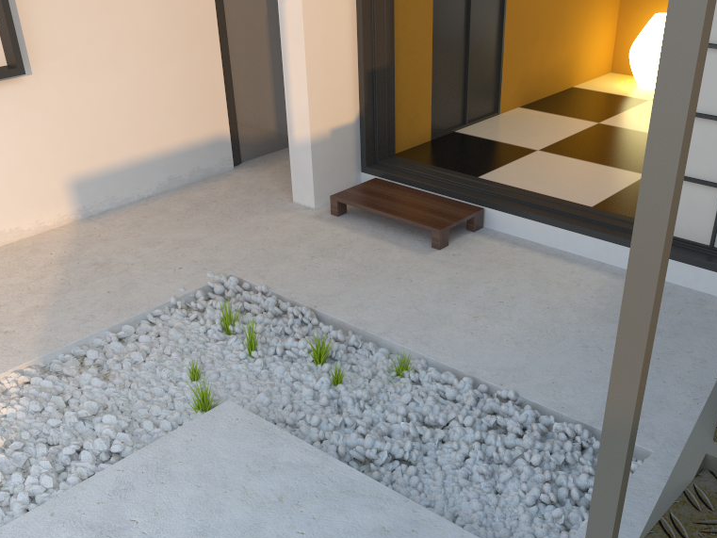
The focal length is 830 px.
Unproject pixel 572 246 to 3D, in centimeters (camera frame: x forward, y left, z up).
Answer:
(382, -98, 10)

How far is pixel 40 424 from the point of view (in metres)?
2.76

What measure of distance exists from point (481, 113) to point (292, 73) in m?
1.59

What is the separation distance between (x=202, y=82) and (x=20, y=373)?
2.16 meters

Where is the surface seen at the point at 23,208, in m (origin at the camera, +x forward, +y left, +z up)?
(4.11, 1.60, 0.28)

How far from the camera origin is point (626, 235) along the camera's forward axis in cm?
365

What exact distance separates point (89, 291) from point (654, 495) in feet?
8.06

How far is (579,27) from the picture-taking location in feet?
19.4

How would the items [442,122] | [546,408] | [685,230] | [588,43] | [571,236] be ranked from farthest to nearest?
1. [588,43]
2. [442,122]
3. [571,236]
4. [685,230]
5. [546,408]

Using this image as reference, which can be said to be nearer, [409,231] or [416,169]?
[409,231]

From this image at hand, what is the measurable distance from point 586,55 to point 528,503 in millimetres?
4507

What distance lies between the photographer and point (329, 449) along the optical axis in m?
2.56

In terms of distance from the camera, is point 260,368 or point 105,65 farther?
point 105,65

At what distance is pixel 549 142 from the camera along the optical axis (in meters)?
4.90

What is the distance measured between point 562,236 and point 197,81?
2.15 metres

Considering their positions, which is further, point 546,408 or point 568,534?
point 546,408

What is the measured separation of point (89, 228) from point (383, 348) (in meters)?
1.84

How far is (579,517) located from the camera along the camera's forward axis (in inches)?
88.7

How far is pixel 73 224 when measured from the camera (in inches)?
169

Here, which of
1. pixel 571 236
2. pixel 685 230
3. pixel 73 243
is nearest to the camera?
pixel 685 230

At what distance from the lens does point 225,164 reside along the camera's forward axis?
4.96 m

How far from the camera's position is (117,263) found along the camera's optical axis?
12.7ft

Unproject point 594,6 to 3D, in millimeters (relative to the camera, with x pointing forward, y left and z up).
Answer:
(5972, -1645, 1809)
